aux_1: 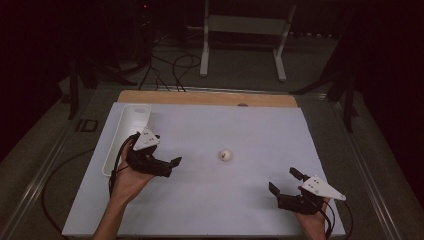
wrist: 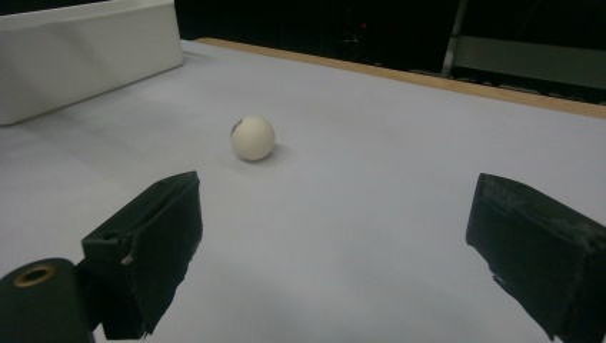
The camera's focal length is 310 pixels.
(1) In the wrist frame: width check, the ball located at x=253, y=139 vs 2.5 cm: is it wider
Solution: Yes.
